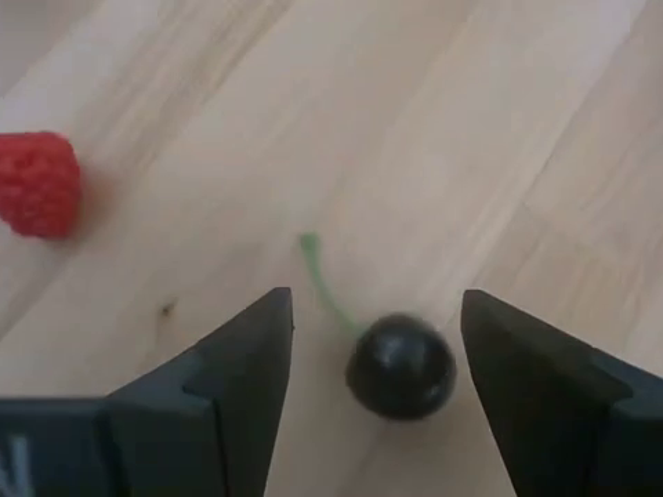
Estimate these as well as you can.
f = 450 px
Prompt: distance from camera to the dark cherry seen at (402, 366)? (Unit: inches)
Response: roughly 4.4 inches

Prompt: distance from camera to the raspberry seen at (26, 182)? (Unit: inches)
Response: roughly 4.1 inches

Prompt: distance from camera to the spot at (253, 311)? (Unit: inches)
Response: roughly 3.7 inches

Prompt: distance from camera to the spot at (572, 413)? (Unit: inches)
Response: roughly 2.5 inches

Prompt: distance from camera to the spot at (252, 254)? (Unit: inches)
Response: roughly 5.0 inches

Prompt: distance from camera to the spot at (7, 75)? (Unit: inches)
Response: roughly 5.2 inches

